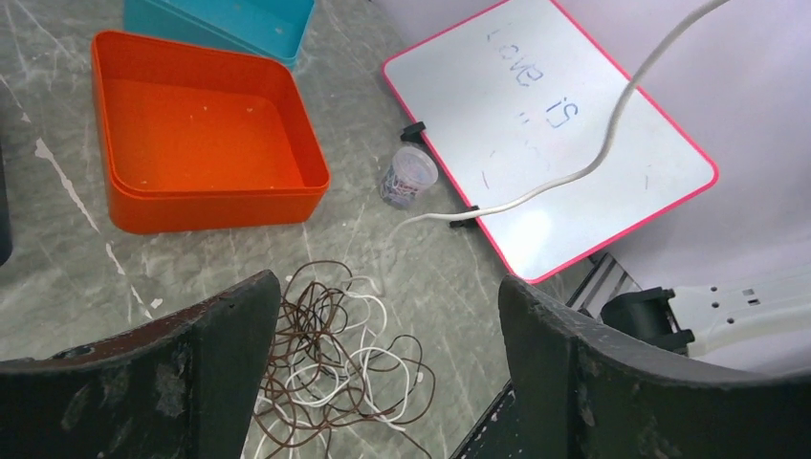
Right now, the orange bin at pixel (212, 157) is 34.6 cm from the gripper tips.
